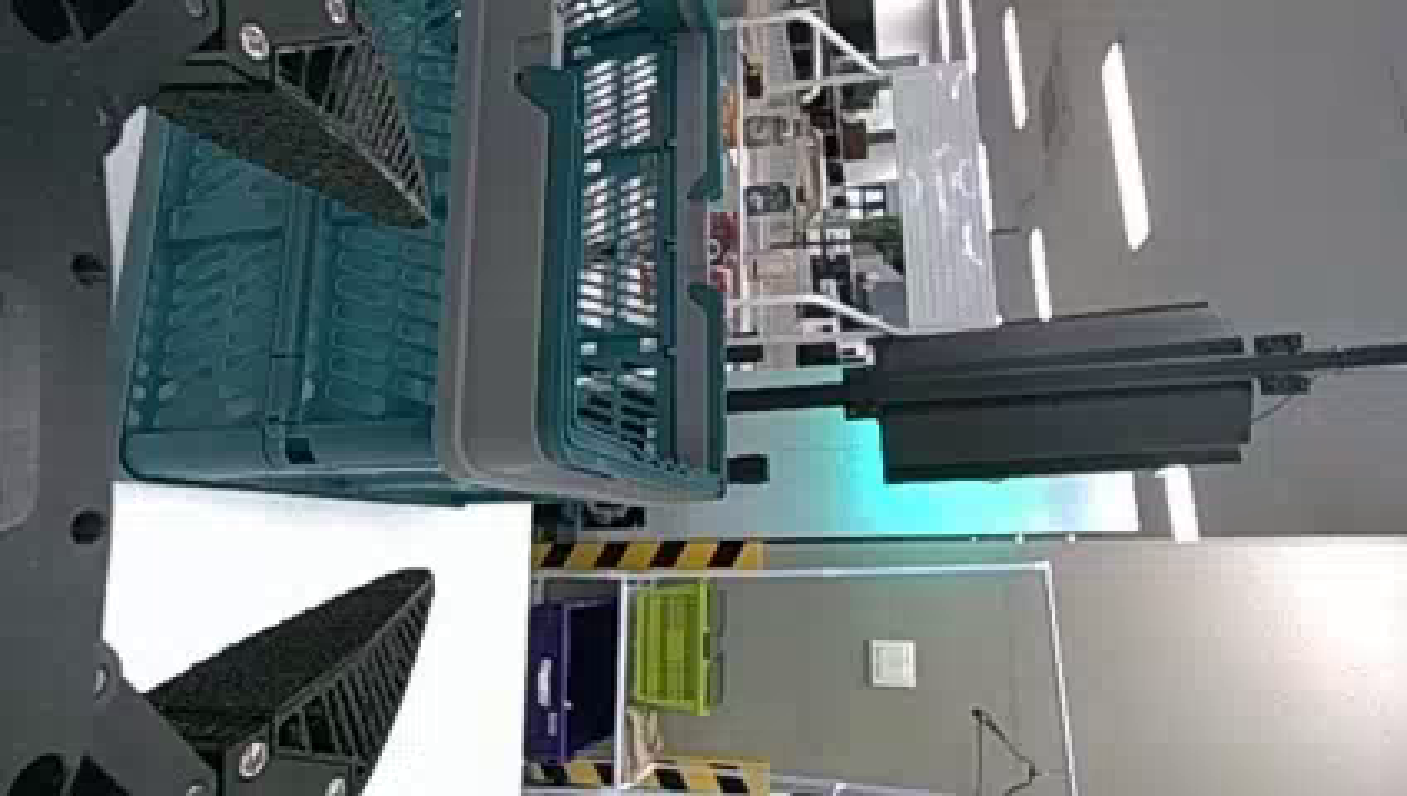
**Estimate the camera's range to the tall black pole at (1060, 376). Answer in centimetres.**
It's roughly 141 centimetres from the lens.

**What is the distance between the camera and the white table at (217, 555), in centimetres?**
40 centimetres from the camera.

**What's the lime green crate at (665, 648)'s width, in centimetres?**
Something like 23 centimetres.

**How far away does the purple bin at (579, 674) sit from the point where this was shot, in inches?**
Somewhere near 77 inches.

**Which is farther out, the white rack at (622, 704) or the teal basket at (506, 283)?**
The white rack is further.

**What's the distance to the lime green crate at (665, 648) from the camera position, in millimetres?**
Roughly 1941 millimetres from the viewpoint.

